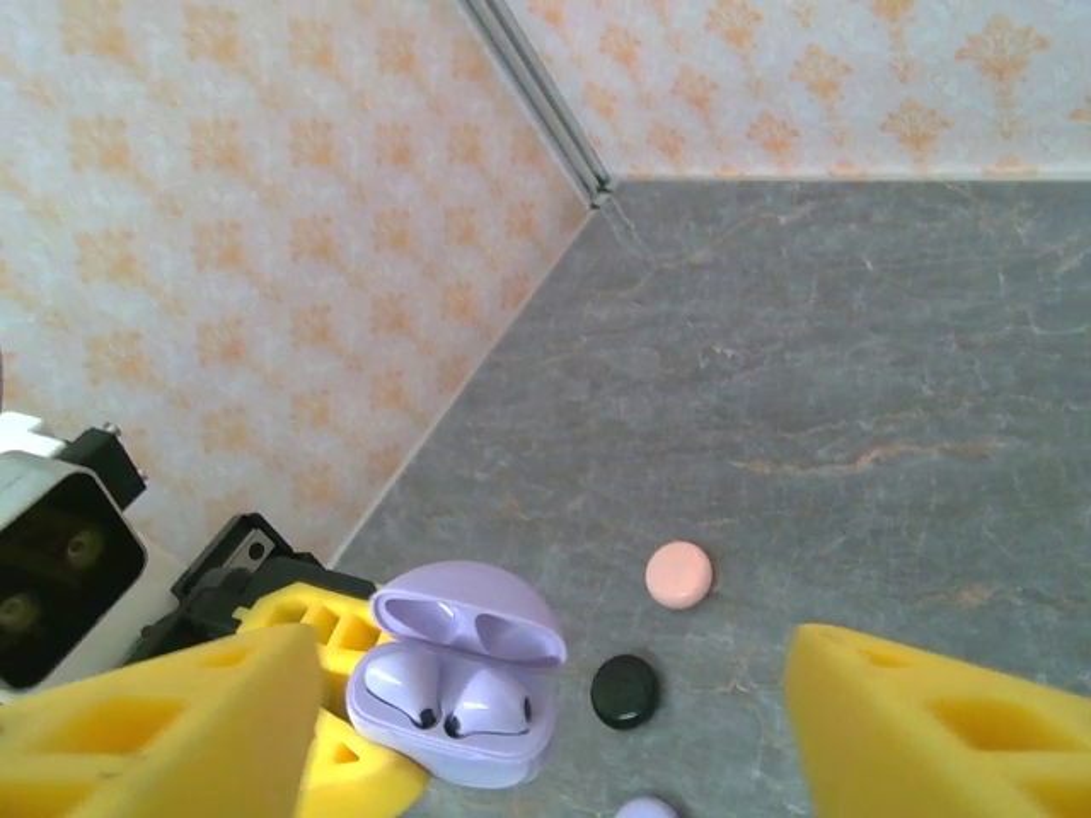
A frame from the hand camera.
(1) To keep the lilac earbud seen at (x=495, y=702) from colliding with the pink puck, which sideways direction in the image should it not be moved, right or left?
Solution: right
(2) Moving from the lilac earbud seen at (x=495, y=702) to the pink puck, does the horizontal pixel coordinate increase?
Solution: yes
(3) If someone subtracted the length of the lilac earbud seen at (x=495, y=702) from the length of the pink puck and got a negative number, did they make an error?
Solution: yes
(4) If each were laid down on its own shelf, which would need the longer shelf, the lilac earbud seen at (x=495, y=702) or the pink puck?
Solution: the pink puck
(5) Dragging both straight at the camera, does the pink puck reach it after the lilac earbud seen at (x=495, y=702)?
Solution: yes
